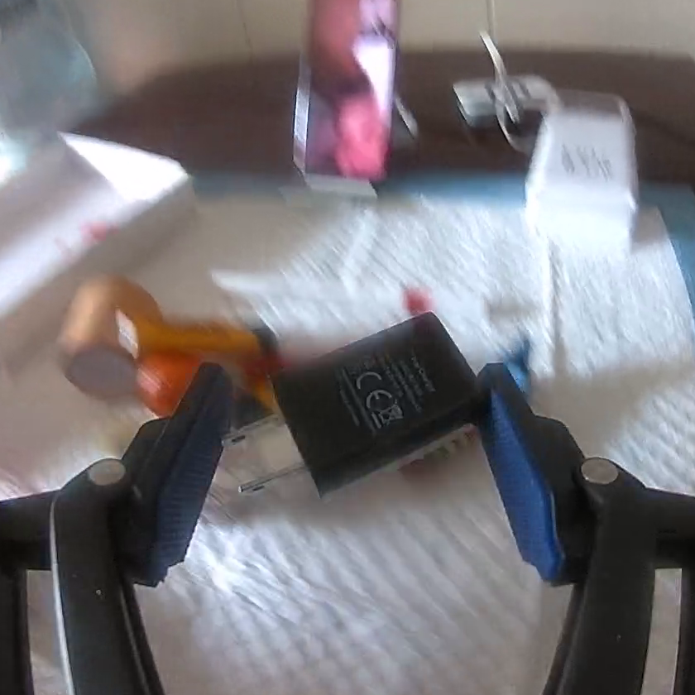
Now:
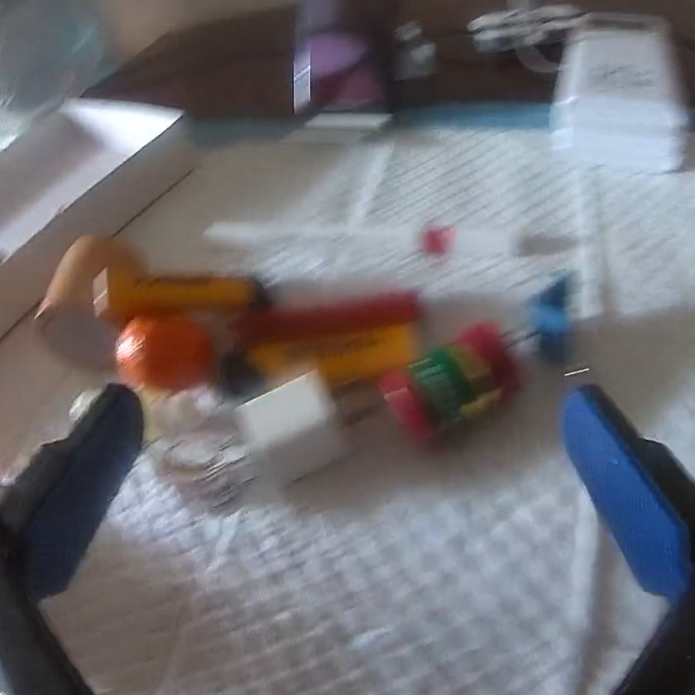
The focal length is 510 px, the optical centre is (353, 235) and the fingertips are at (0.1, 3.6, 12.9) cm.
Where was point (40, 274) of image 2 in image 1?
[49, 307]
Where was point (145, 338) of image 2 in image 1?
[163, 376]
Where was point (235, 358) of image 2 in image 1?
[246, 399]
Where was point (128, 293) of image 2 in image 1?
[153, 337]
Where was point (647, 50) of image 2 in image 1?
[610, 133]
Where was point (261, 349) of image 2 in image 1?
[269, 392]
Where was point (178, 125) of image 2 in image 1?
[185, 178]
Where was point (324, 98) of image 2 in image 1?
[320, 163]
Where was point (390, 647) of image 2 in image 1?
[379, 631]
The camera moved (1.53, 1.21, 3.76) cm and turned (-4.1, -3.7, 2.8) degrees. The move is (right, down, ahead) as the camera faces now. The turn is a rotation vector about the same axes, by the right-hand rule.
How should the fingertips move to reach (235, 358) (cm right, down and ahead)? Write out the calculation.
Same point in image 1: (246, 399)
Lens distortion: small
With the camera's turn undone = (246, 399) rotated by (4.1, 3.7, -2.8) degrees = (289, 362)
Shift in x = 289 - 235 = 54 px
Pixels from centre = 289 - 353 = -64 px
Depth = (focal length * move right - pixels from centre * move ahead) / shift = (510 * 1.53 - (-64) * 3.76) / 54 = (780.3 - (-240.64)) / 54 = 1020.94 / 54 = 18.9 cm
Right of the camera: about -4.6 cm
Down from the camera: about 4.7 cm
Offset = (right, down, depth) - fingertips = (-4.6, 4.7, 18.9) - (0.1, 3.6, 12.9) = (-4.7, 1.1, 6.0) cm
Is that point where the fingertips would close? no
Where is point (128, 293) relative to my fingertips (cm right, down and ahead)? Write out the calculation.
Same point in image 1: (153, 337)
Lens distortion: large, but it has little effect on this depth
With the camera's turn undone = (153, 337) rotated by (4.1, 3.7, -2.8) degrees = (196, 306)
Shift in x = 196 - 128 = 68 px
Pixels from centre = 196 - 353 = -157 px
Depth = (focal length * move right - pixels from centre * move ahead) / shift = (510 * 1.53 - (-157) * 3.76) / 68 = (780.3 - (-590.32)) / 68 = 1370.62 / 68 = 20.2 cm
Right of the camera: about -9.6 cm
Down from the camera: about 2.5 cm
Offset = (right, down, depth) - fingertips = (-9.6, 2.5, 20.2) - (0.1, 3.6, 12.9) = (-9.7, -1.1, 7.3) cm
Is that point where the fingertips would close? no
